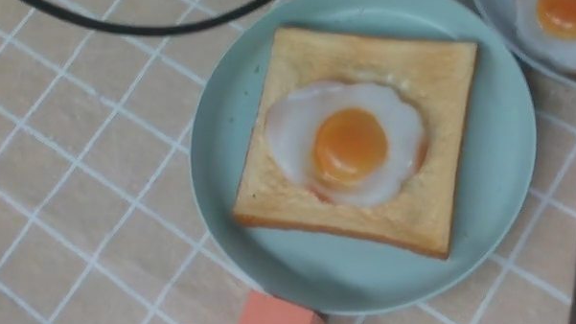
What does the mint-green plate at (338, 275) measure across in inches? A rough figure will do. Probably around 7 in.
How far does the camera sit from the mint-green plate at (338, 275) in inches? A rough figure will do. About 18 in.
